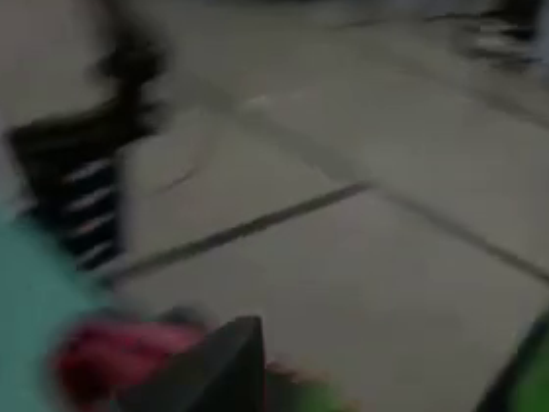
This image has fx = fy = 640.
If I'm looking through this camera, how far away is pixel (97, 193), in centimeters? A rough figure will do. 94 cm
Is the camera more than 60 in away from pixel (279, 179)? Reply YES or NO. YES
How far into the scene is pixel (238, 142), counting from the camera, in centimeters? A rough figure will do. 297 cm
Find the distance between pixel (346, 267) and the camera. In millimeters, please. 2218 mm
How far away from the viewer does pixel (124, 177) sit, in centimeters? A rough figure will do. 97 cm
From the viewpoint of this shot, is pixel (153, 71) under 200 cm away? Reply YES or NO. YES
